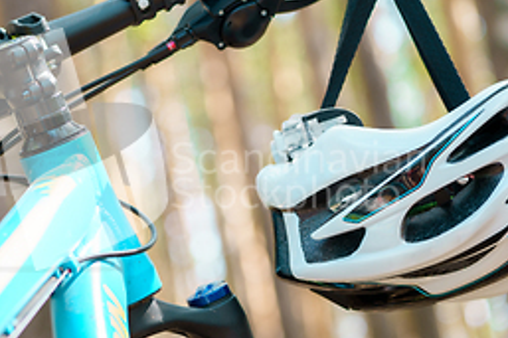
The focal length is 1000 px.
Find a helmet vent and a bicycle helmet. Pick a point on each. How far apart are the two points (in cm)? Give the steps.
Helmet vent: at (449, 204), depth ~ 79.5 cm
Bicycle helmet: at (435, 192), depth ~ 78.1 cm
Offset in the image plane ~ 1.8 cm
Depth offset = 79.5 - 78.1 = 1.4 cm
Total distance = sqrt(offset in the image plane**2 + depth offset**2) = sqrt(1.8**2 + 1.4**2) = 2.3 cm
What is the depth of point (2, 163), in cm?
81.6
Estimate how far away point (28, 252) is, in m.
0.67
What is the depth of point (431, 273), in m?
0.80
